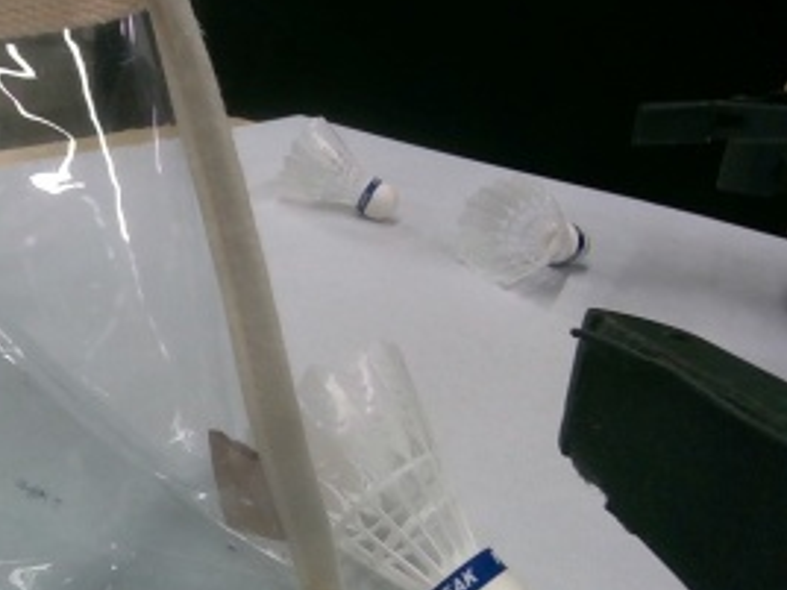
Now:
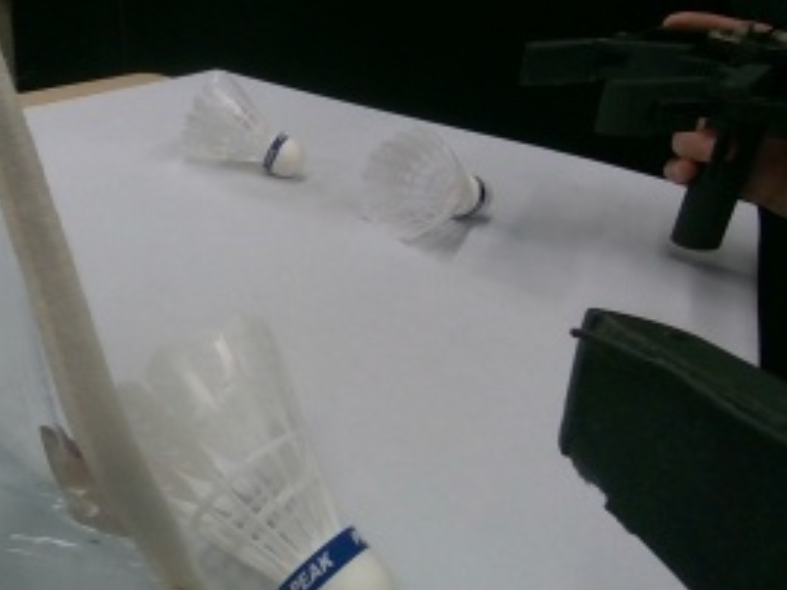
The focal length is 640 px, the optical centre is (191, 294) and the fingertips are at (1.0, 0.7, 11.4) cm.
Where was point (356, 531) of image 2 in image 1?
[494, 552]
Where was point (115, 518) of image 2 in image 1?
[275, 520]
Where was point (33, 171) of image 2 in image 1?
[242, 197]
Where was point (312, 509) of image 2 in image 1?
[451, 528]
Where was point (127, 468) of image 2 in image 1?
[298, 469]
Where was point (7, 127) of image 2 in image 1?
[222, 159]
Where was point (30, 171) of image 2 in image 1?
[239, 197]
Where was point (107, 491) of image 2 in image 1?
[276, 492]
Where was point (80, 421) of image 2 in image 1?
[261, 424]
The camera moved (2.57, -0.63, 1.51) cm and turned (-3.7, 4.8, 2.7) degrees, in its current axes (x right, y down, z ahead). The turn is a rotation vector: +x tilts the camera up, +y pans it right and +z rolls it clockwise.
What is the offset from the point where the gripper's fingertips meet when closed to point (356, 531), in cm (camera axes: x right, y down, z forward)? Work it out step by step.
In image 1: (494, 552)
Lens distortion: small
Without the rotation = (494, 552) rotated by (3.7, -4.8, -2.7) degrees = (435, 485)
Parallax in x = 435 − 356 = 79 px
Pixels from centre = 435 − 191 = 244 px
Depth = (focal length × move right − pixels from centre × move ahead) ÷ parallax = (640 × 2.57 − 244 × 1.51) ÷ 79 = (1644.8 − 368.44) ÷ 79 = 1276.36 ÷ 79 = 16.2 cm
Right of the camera = (x − centre x) × depth ÷ focal length = (356 − 191) × 16.2 ÷ 640 = 4.2 cm
Down from the camera = (y − centre y) × depth ÷ focal length = (531 − 294) × 16.2 ÷ 640 = 6.0 cm
From the fingertips = (right, down, depth) − fingertips = (4.2, 6.0, 16.2) − (1.0, 0.7, 11.4) = (3.2, 5.3, 4.8) cm
Between the fingers? no
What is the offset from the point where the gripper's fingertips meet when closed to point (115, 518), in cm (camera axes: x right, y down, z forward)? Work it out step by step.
In image 1: (275, 520)
Lens distortion: small
Without the rotation = (275, 520) rotated by (3.7, -4.8, -2.7) degrees = (229, 470)
Parallax in x = 229 − 115 = 114 px
Pixels from centre = 229 − 191 = 38 px
Depth = (focal length × move right − pixels from centre × move ahead) ÷ parallax = (640 × 2.57 − 38 × 1.51) ÷ 114 = (1644.8 − 57.38) ÷ 114 = 1587.42 ÷ 114 = 13.9 cm
Right of the camera = (x − centre x) × depth ÷ focal length = (115 − 191) × 13.9 ÷ 640 = -1.7 cm
Down from the camera = (y − centre y) × depth ÷ focal length = (518 − 294) × 13.9 ÷ 640 = 4.9 cm
From the fingertips = (right, down, depth) − fingertips = (-1.7, 4.9, 13.9) − (1.0, 0.7, 11.4) = (-2.7, 4.2, 2.5) cm
Between the fingers? no
